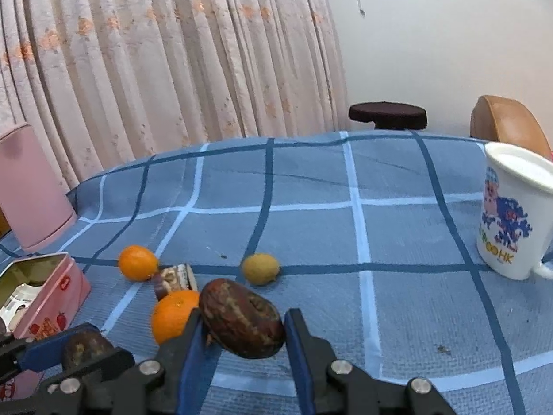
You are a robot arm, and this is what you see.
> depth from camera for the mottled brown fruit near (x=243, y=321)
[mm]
approx. 101 millimetres
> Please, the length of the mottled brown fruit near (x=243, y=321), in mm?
approx. 39 millimetres
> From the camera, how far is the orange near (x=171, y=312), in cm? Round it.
approx. 17 centimetres
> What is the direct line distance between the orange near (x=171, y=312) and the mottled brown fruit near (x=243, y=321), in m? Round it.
approx. 0.08 metres
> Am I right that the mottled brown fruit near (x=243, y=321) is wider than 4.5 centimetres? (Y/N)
N
